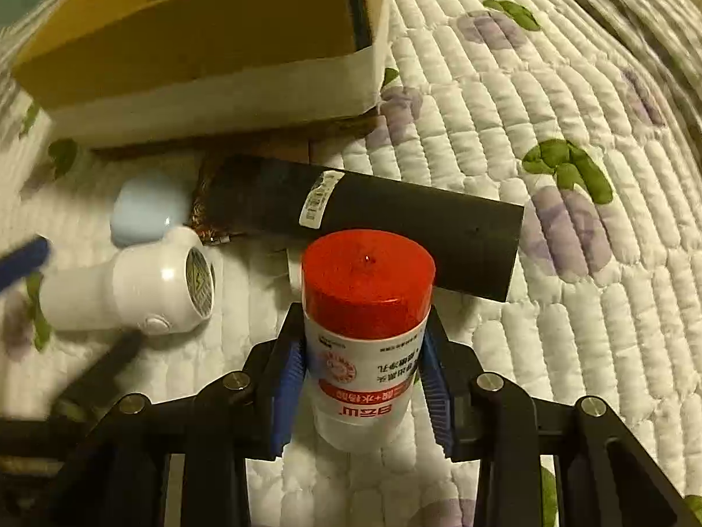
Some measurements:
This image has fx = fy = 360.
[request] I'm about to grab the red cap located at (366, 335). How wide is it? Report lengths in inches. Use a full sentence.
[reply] From the image, the width of the red cap located at (366, 335) is estimated at 1.3 inches.
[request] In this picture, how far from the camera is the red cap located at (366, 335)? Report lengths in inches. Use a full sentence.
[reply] The red cap located at (366, 335) appears at a camera distance of 3.2 inches.
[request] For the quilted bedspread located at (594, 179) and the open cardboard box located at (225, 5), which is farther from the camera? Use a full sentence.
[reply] Of the pair the quilted bedspread located at (594, 179) and the open cardboard box located at (225, 5), the one farther out is the quilted bedspread.
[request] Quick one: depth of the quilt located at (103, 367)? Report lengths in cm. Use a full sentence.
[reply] The estimated depth of the quilt located at (103, 367) from the camera is 9.8 centimeters.
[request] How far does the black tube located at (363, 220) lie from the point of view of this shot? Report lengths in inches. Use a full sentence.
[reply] The black tube located at (363, 220) appears at a camera distance of 5.5 inches.
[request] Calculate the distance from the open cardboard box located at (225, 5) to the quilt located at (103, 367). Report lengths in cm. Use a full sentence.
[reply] The Euclidean distance from the open cardboard box located at (225, 5) to the quilt located at (103, 367) measures 14.2 centimeters.
